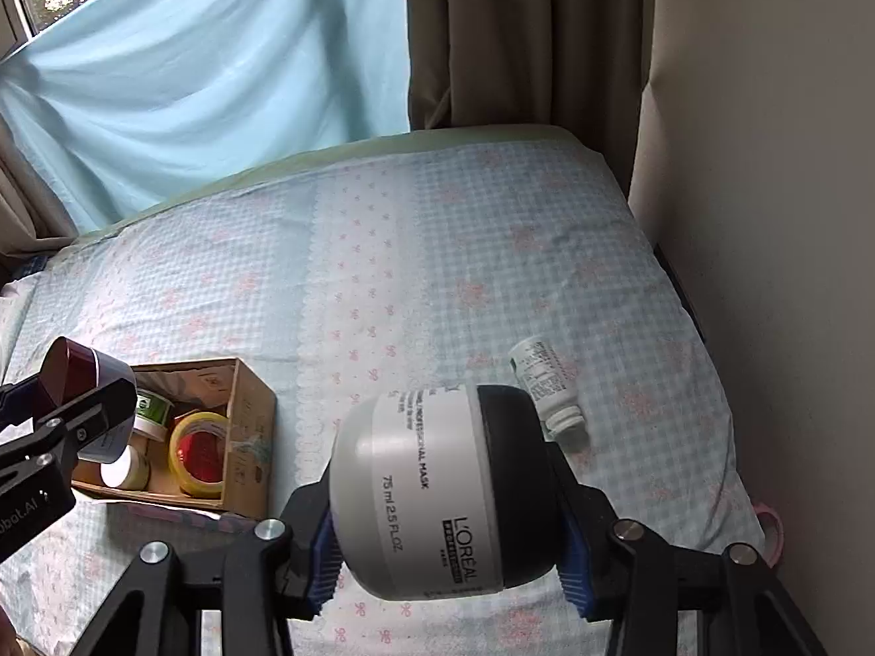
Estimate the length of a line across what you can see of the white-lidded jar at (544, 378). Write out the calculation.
Real size ≈ 10.7 cm
Edges: (523, 340), (572, 428)
Size in the image = √((572 - 523)² + (428 - 340)²) = 101 px
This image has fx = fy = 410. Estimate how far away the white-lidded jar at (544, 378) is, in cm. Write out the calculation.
Depth = focal length × real size / size in the image = 410 × 10.7 / 101 = 43.4 cm
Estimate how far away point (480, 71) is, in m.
0.650
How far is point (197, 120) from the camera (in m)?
0.807
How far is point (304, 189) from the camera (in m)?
0.686
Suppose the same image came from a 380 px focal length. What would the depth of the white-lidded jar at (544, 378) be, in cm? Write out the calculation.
Depth = focal length × real size / size in the image = 380 × 10.7 / 101 = 40.3 cm
